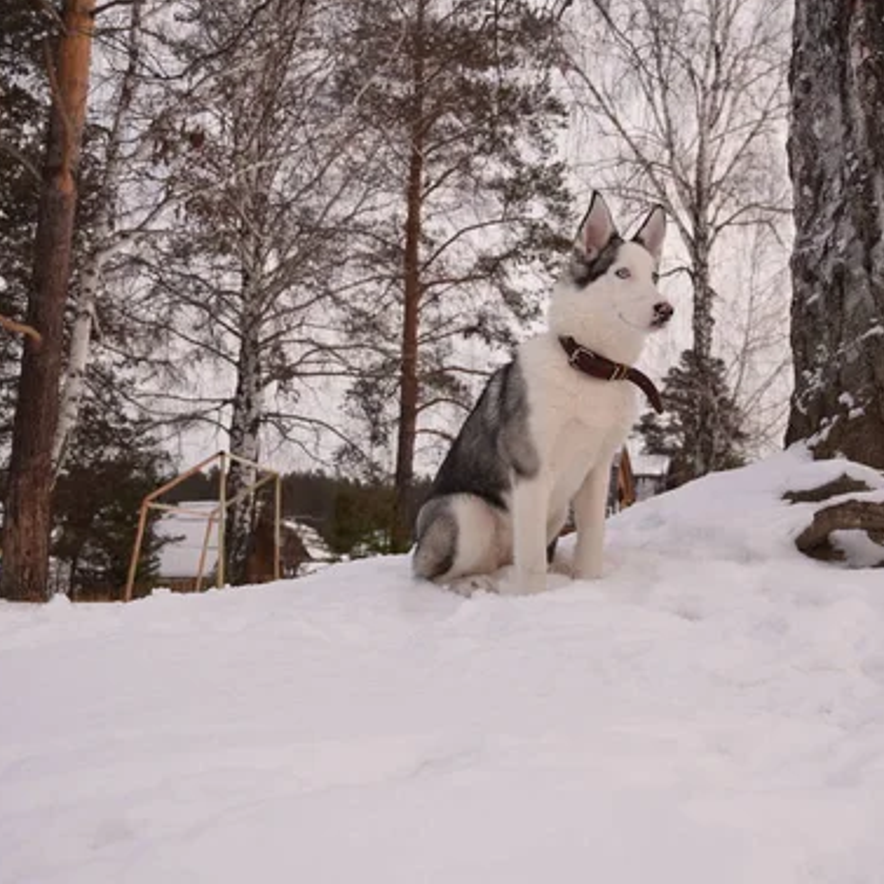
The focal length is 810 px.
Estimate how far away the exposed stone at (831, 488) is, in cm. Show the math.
Endpoints: (782, 499), (864, 480)
True span ≈ 35.8 cm
Span in pixels = √((864 − 782)² + (499 − 480)²) = 84 px
Depth = focal length × true span ÷ span in pixels = 810 × 35.8 ÷ 84 = 345.2 cm
